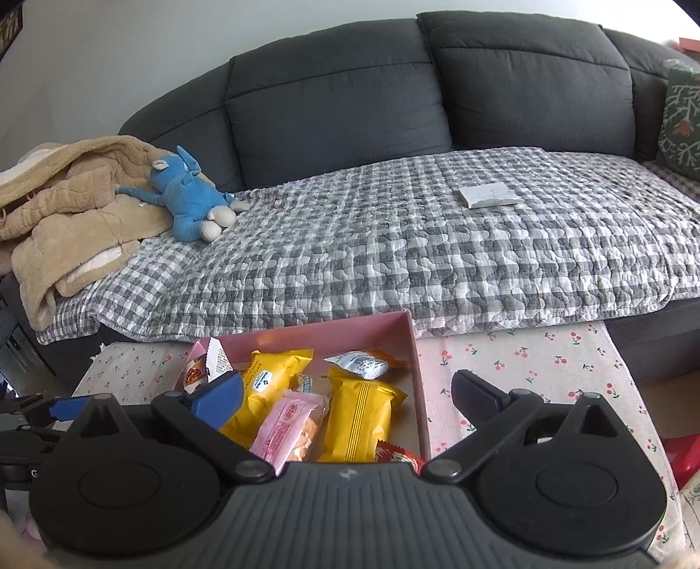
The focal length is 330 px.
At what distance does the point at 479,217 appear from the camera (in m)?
0.38

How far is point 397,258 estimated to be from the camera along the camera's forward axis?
0.37m

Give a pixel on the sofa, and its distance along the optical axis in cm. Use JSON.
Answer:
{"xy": [350, 96], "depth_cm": 69.6}

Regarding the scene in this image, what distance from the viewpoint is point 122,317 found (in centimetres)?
47.9

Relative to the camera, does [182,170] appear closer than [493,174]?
No

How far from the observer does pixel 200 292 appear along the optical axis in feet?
1.48

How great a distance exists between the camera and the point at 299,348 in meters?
0.35

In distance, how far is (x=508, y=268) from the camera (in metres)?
0.32

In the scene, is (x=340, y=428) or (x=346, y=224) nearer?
(x=340, y=428)

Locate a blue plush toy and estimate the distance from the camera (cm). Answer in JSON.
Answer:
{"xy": [193, 205], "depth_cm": 66.8}

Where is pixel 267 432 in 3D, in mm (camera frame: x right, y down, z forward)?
(-63, 106, 237)

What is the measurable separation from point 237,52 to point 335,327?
1.05 meters

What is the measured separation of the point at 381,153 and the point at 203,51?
2.622ft

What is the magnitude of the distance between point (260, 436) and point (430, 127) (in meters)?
0.76

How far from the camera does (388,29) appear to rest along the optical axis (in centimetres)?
66.5

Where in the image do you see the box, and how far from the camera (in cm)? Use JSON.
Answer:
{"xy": [411, 346], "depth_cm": 29.1}

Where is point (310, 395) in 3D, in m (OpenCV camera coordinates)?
(-0.031, 0.082, 0.263)

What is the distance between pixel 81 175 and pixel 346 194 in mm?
747

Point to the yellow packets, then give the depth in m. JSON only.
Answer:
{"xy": [358, 412], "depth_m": 0.243}

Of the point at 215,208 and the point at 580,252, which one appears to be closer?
the point at 580,252

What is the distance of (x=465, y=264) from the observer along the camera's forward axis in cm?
34.1
